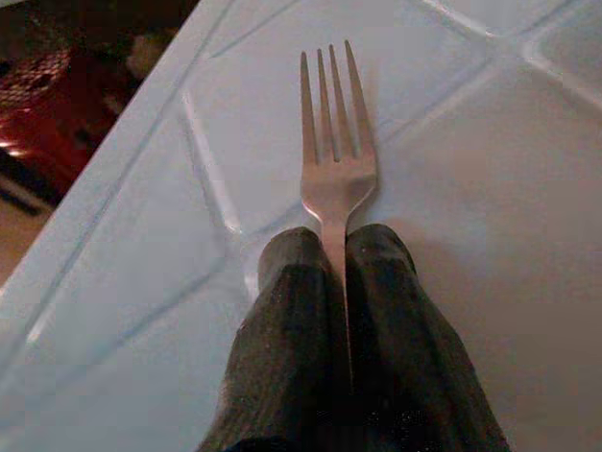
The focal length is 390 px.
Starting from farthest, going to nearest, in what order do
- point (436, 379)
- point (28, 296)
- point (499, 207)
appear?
point (28, 296)
point (499, 207)
point (436, 379)

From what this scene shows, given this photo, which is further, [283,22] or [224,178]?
[283,22]

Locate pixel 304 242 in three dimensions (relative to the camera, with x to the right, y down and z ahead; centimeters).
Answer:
(0.1, 0.4, 9.0)

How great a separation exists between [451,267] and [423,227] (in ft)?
0.043

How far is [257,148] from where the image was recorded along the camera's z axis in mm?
137

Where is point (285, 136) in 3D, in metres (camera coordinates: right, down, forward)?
(-0.005, -0.031, 0.135)

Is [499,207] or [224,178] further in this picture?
[224,178]

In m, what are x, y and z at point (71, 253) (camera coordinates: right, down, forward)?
(-0.083, 0.010, 0.140)

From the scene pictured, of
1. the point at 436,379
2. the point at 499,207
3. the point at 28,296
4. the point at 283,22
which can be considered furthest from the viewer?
the point at 283,22

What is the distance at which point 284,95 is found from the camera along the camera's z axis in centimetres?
14.8

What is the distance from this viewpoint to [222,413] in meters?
0.055

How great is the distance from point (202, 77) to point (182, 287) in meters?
0.113

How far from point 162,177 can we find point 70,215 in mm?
41

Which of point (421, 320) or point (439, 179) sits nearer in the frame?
point (421, 320)

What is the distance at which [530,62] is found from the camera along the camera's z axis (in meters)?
0.122

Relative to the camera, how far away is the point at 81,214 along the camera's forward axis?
15.1 cm

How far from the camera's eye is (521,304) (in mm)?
90

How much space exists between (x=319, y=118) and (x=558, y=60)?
0.249 feet

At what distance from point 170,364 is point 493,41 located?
5.66 inches

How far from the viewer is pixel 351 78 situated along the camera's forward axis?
0.468 feet

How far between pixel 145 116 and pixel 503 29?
0.491 feet

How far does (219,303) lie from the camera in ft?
0.354

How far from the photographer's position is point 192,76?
0.187 m
